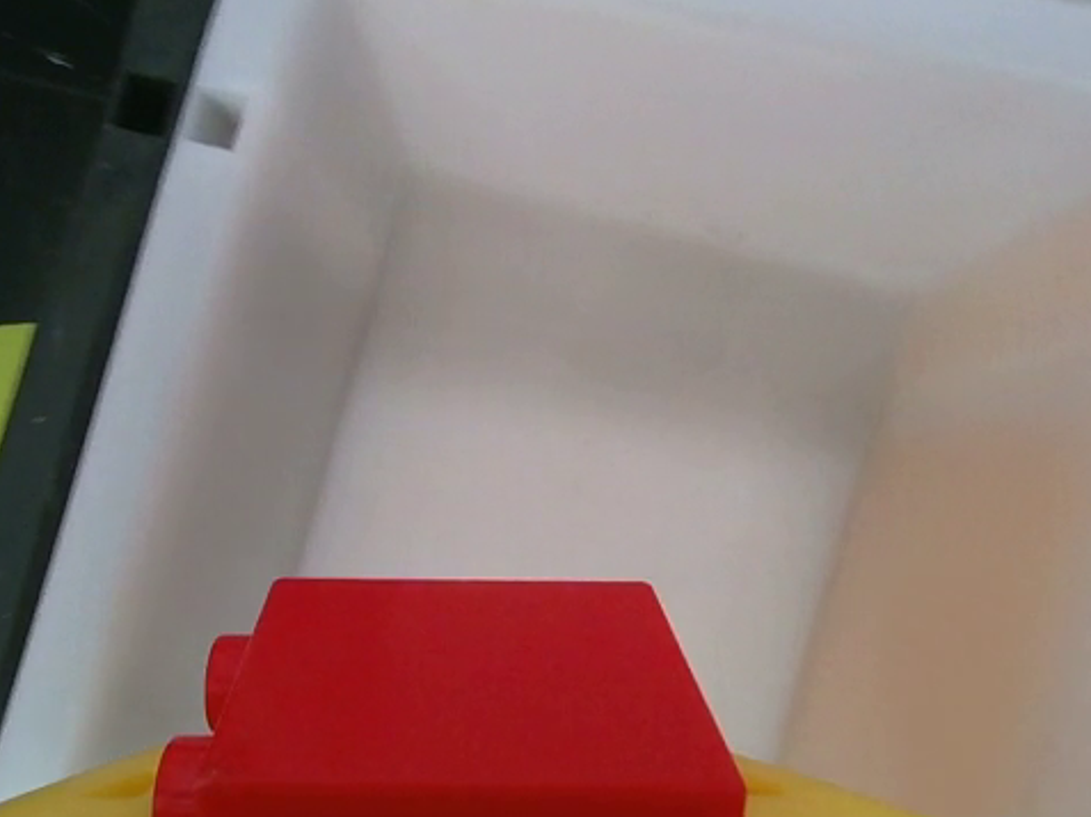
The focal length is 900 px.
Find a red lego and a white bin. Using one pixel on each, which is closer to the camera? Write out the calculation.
Red lego: at (460, 786), depth ≈ 5.9 cm
White bin: at (598, 243), depth ≈ 17.5 cm
Comparison: 5.9 < 17.5
Closer: red lego
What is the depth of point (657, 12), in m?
0.103
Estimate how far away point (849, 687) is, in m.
0.147
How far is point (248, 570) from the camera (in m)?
0.147
